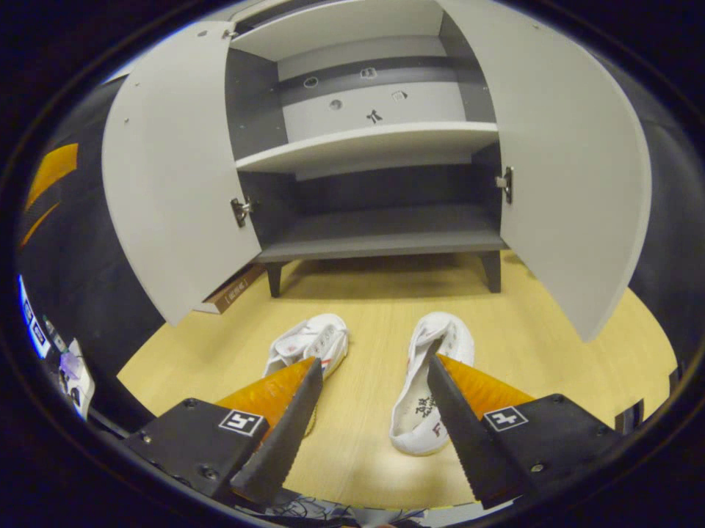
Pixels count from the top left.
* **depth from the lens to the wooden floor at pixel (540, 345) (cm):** 25.2
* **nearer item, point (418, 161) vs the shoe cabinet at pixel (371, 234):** shoe cabinet at pixel (371, 234)
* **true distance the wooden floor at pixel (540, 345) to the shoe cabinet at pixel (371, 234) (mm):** 373
